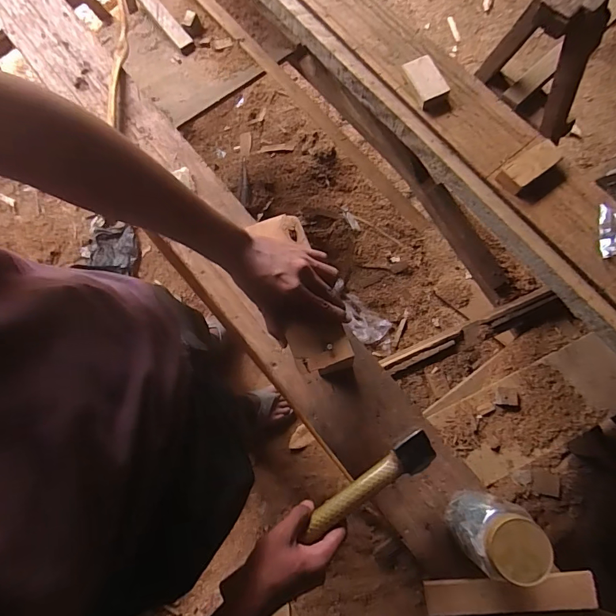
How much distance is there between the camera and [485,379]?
34.38 inches

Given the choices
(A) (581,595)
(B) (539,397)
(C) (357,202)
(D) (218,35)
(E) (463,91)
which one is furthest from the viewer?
(C) (357,202)

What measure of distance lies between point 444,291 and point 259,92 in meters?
1.040

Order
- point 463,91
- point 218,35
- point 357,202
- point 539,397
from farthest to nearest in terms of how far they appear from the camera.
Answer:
point 357,202 → point 218,35 → point 539,397 → point 463,91

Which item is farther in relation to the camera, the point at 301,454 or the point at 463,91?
the point at 301,454

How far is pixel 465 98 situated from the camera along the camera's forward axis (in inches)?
29.95

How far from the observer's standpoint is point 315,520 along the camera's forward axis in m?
0.493

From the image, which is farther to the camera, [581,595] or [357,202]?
[357,202]

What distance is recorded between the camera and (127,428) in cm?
30.8

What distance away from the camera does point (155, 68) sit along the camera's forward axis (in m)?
1.189

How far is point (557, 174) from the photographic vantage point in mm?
699

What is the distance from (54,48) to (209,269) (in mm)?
604

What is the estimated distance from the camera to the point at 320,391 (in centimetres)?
62.9

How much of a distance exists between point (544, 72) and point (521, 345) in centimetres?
78.1

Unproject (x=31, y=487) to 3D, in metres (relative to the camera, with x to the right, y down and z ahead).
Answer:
(-0.146, 0.095, 0.219)

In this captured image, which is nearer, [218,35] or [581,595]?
[581,595]

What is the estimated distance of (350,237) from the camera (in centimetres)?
143.3

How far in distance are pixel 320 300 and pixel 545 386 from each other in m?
0.595

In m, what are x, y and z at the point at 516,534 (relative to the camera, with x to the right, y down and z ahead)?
(0.216, 0.235, 0.431)

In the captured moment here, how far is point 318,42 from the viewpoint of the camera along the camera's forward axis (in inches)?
33.59

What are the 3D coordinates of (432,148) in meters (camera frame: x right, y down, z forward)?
(0.226, -0.291, 0.759)

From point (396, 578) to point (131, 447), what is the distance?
110.2cm

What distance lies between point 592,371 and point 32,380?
37.74 inches
